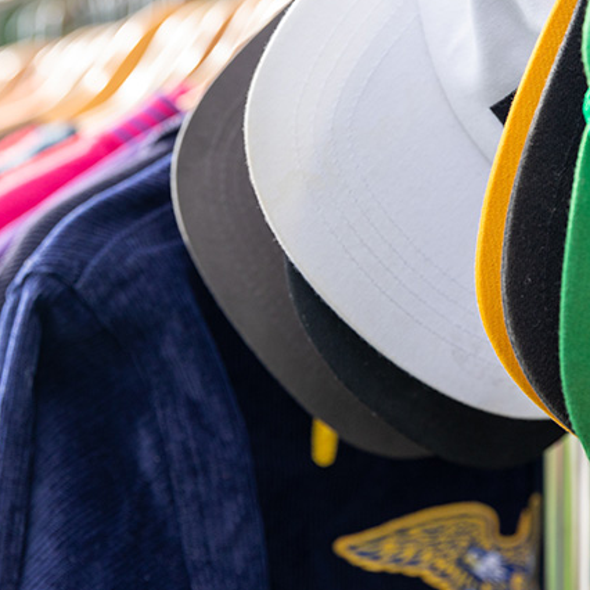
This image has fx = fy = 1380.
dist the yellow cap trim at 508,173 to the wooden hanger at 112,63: 73 centimetres
